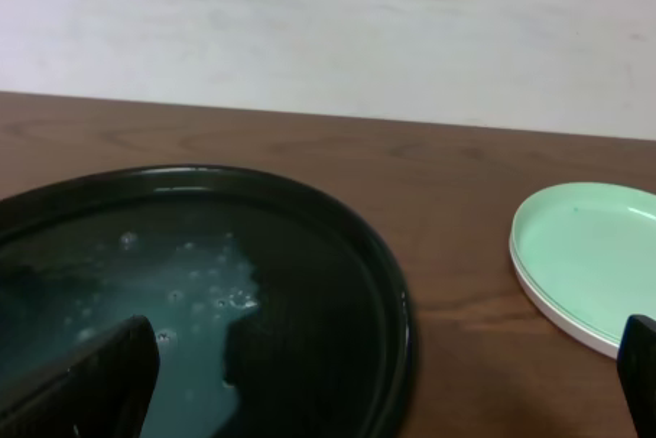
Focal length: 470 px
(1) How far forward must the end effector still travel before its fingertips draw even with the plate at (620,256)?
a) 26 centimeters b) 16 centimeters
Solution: a
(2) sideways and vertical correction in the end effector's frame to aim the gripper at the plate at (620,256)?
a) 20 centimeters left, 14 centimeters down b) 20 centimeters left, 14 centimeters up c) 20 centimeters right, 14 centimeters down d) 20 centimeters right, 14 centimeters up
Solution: c
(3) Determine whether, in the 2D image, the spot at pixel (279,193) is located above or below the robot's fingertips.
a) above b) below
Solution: a
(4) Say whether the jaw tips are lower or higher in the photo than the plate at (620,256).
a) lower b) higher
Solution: a
